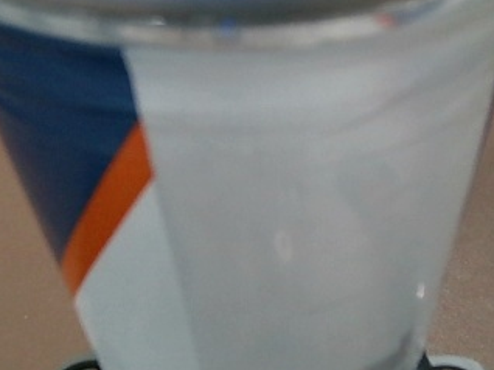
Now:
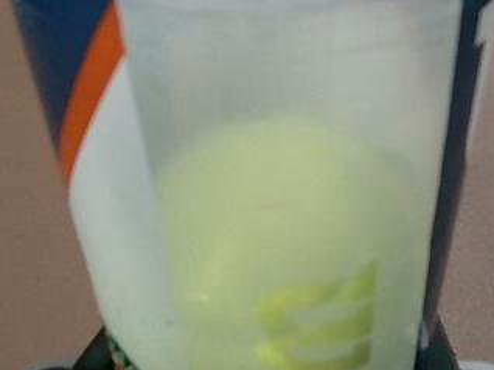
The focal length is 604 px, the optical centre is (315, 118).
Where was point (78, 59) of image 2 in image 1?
on the gripper
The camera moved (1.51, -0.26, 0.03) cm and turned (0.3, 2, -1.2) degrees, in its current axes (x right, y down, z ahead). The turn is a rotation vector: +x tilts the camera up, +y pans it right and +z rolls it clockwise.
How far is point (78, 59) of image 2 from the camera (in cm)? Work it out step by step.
In image 1: it moves with the camera, so can't triangulate
Depth by eye ≈ 8.0 cm
